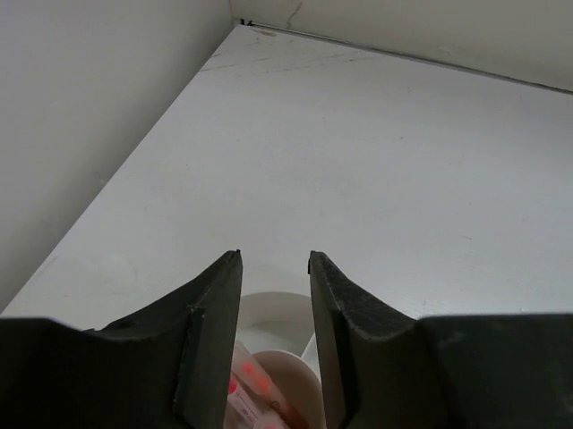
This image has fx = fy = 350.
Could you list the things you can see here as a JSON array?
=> ["black gripper fingers", "round pale container", "pinkish-red and whitish objects", "white surface", "pale walls"]
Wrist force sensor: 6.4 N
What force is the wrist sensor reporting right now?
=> 6.4 N
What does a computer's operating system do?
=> It manages the computer's hardware and lets other programs run on it.
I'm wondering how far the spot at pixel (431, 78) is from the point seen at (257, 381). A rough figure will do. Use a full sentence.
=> The actual distance between the point seen at (257, 381) and the spot at pixel (431, 78) is close to 46cm.
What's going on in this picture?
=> A dark two-fingered gripper is positioned over a pale round container holding a few pinkish-red and whitish objects on a plain white surface.
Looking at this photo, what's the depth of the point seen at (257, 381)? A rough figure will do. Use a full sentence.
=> The point seen at (257, 381) is at a depth of 19cm.
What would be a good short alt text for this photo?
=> Black gripper fingers above a light-coloured cup of pink and red items on a white surface.
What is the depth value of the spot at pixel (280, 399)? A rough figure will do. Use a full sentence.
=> The range from the camera to the spot at pixel (280, 399) is 19cm.
